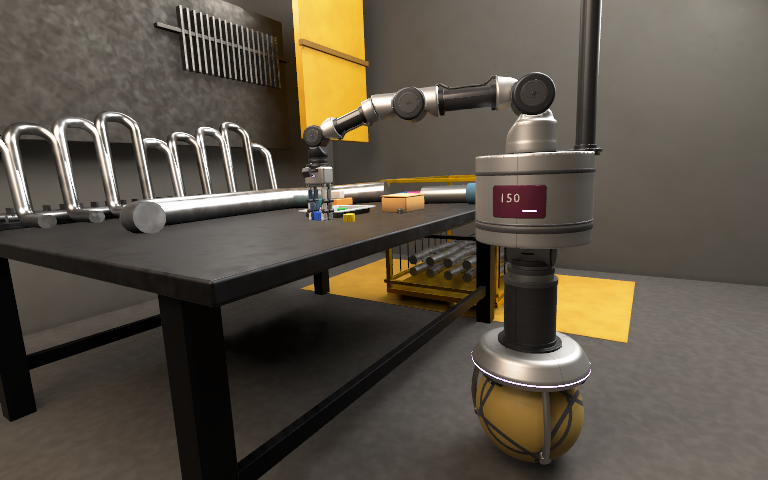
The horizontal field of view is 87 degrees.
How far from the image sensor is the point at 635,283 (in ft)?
10.816

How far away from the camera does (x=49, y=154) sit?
2709 mm

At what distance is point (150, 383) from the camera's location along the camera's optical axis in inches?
77.42

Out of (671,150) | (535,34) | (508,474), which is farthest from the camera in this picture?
(535,34)

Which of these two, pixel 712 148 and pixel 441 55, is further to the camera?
pixel 441 55

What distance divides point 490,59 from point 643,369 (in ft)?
10.095

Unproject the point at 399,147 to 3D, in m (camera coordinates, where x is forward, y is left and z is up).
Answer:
(4.598, -0.174, 1.039)

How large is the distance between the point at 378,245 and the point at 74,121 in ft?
5.449

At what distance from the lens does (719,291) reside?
9.900 feet

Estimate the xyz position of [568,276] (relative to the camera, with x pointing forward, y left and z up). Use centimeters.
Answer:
(354.9, -160.0, -31.7)

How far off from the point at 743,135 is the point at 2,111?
4.850 meters

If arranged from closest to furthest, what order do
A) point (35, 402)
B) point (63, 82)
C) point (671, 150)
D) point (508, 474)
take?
point (508, 474), point (35, 402), point (63, 82), point (671, 150)

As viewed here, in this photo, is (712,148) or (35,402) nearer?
(35,402)

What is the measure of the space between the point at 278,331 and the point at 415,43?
10.861 ft

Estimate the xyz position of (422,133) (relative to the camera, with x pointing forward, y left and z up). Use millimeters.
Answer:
(4419, -416, 1150)

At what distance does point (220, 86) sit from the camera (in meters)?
3.425

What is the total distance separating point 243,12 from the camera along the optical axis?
3.573 metres

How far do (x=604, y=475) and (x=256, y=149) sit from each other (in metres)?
2.521

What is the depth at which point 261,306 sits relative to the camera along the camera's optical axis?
3071 mm

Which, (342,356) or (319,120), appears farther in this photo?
(319,120)

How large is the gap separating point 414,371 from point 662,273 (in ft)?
8.700

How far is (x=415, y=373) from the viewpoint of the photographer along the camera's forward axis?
6.452 feet

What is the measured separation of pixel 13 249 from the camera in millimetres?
1255
